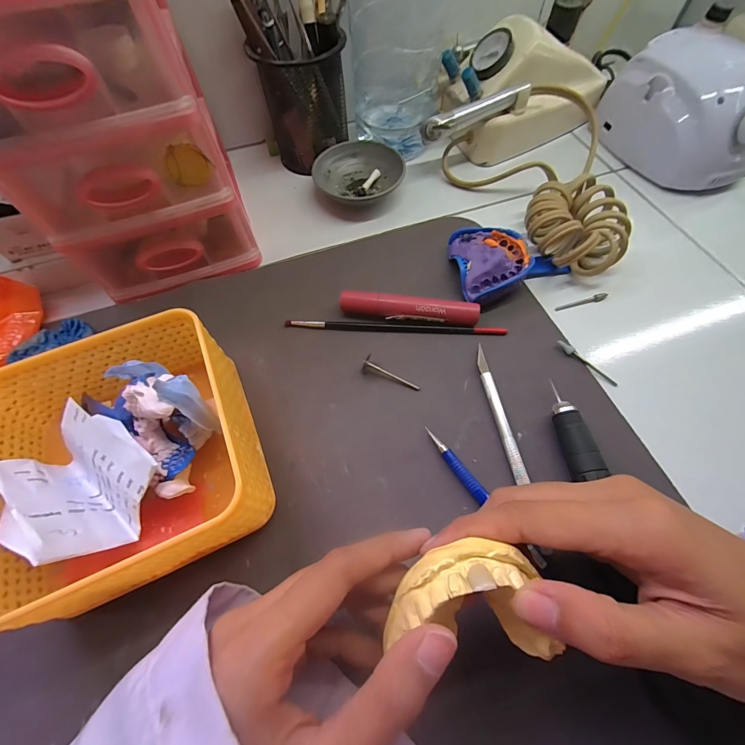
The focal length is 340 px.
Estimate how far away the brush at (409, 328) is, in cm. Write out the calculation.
Edge pixels: (284, 324), (507, 331)
Actual span parallel to the image plane ≈ 17.6 cm
Apparent span = √((507 - 284)² + (331 - 324)²) = 223 px
Depth = focal length × actual span / apparent span = 340 × 17.6 / 223 = 26.8 cm
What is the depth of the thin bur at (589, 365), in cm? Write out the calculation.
Edge pixels: (558, 341), (614, 387)
Actual span parallel to the image plane ≈ 5.3 cm
Apparent span = √((614 - 558)² + (387 - 341)²) = 72 px
Depth = focal length × actual span / apparent span = 340 × 5.3 / 72 = 25.0 cm
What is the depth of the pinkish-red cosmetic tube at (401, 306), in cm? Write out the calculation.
Edge pixels: (339, 301), (480, 315)
Actual span parallel to the image plane ≈ 11.1 cm
Apparent span = √((480 - 339)² + (315 - 301)²) = 142 px
Depth = focal length × actual span / apparent span = 340 × 11.1 / 142 = 26.6 cm
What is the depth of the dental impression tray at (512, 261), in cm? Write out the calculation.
Edge pixels: (457, 268), (570, 268)
Actual span parallel to the image plane ≈ 9.4 cm
Apparent span = 570 - 457 = 113 px
Depth = focal length × actual span / apparent span = 340 × 9.4 / 113 = 28.3 cm
